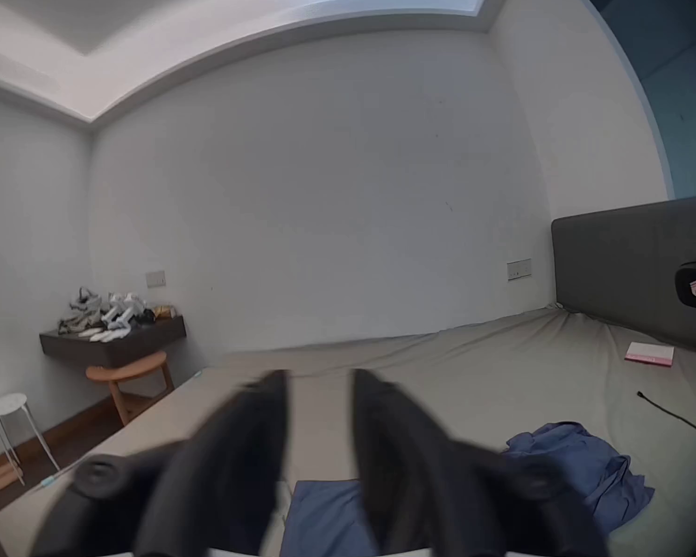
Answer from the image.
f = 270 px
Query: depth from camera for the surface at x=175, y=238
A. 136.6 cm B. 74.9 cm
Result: A
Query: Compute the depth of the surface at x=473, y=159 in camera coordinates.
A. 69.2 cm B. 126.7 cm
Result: B
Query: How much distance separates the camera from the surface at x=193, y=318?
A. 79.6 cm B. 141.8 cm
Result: B
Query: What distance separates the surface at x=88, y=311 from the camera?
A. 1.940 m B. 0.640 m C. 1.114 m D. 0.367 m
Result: C
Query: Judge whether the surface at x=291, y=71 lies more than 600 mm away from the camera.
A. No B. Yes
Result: B
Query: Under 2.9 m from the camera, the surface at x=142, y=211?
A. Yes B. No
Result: A
